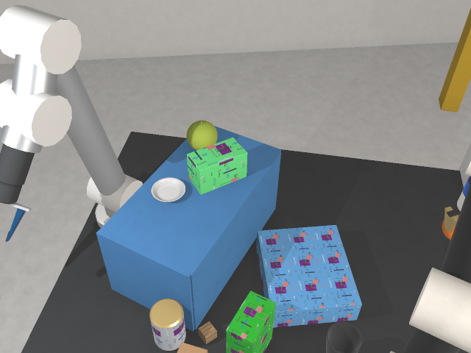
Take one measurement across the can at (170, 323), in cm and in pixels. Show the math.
True span ≈ 7.0 cm
Endpoints: (152, 327), (184, 321)
Span in pixels = √((184 - 152)² + (327 - 321)²) = 33 px
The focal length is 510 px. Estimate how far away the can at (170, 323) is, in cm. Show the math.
Depth = focal length × true span / span in pixels = 510 × 7.0 / 33 = 108.2 cm
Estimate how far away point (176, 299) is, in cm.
114.5
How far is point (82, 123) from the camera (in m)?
1.110
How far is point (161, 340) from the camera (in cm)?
114.1
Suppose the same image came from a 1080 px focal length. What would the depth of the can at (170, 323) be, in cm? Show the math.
Depth = focal length × true span / span in pixels = 1080 × 7.0 / 33 = 229.1 cm
